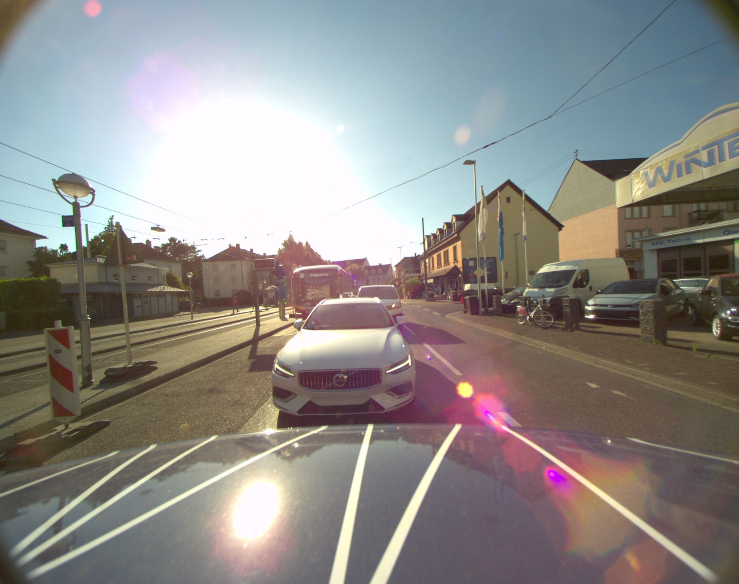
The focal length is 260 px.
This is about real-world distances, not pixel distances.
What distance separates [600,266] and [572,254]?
101 feet

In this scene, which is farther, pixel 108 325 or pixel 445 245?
pixel 445 245

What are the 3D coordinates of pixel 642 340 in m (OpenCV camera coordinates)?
(6.34, 1.06, 6.06)

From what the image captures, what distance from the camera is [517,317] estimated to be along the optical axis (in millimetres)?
10168

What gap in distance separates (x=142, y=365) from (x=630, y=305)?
14107mm

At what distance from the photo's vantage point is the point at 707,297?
6.33 metres

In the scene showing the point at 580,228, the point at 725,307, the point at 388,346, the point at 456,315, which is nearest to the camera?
the point at 388,346

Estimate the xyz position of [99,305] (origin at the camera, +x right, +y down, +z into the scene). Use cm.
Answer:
(-2507, 101, 2401)

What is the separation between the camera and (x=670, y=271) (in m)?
16.9

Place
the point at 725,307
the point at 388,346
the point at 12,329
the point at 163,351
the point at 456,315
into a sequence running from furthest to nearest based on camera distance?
1. the point at 12,329
2. the point at 456,315
3. the point at 163,351
4. the point at 725,307
5. the point at 388,346

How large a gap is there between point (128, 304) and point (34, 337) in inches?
428

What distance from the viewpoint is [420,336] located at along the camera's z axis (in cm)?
938

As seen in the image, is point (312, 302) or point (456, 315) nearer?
point (312, 302)

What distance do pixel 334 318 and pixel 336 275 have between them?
31.7 ft

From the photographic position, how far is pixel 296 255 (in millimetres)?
54811

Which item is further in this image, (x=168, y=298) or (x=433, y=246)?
(x=433, y=246)

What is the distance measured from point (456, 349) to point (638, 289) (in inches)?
340

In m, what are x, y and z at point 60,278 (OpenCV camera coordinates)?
(-28.79, -1.50, 24.07)

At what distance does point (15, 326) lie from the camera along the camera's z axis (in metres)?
17.3

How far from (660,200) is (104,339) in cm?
2142

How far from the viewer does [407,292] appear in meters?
42.9

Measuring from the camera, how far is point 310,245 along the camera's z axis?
2686 inches

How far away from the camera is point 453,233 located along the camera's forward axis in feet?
102
